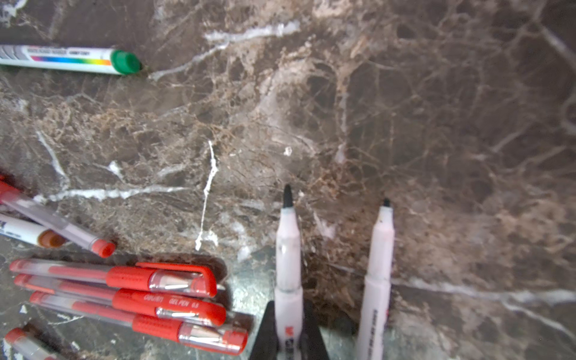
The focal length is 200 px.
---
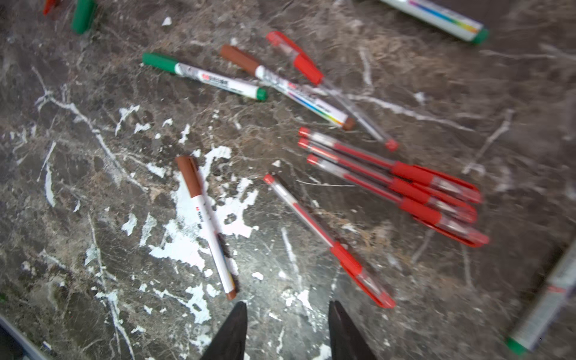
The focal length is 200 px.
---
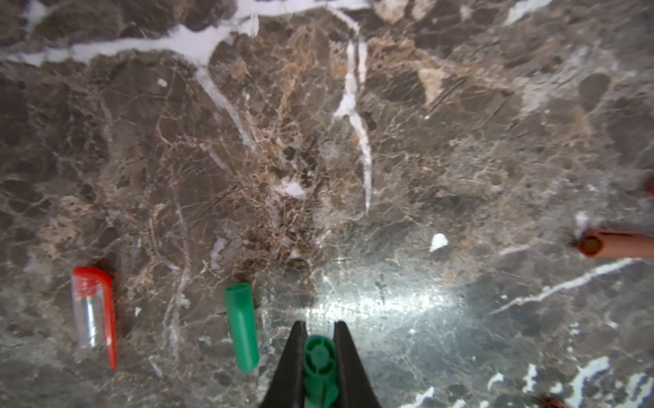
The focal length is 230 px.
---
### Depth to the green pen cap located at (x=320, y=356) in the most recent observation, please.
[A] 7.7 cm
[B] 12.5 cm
A

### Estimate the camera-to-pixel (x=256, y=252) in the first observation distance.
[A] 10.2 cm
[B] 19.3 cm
A

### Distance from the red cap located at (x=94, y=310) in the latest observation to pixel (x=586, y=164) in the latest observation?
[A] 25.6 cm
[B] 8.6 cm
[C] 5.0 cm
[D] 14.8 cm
A

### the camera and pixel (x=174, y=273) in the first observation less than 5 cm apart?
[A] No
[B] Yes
A

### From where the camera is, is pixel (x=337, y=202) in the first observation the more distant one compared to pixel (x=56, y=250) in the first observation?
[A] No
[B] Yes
A

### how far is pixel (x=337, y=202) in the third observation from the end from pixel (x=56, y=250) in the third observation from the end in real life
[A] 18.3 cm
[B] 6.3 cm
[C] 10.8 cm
A

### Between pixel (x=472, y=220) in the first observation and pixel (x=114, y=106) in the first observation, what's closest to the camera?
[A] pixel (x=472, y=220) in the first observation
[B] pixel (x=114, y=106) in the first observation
A

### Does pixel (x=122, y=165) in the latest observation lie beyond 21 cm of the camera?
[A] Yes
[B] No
B

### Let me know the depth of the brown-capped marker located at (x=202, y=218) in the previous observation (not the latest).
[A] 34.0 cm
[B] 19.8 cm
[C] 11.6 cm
B

